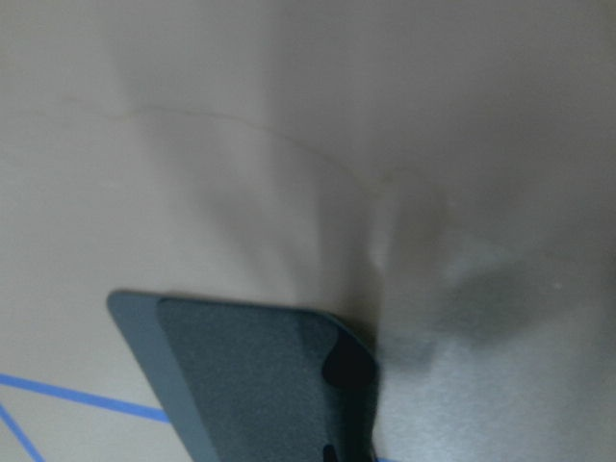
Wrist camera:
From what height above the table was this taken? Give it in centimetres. 9.5 cm.
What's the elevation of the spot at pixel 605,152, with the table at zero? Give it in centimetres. 0.0 cm.
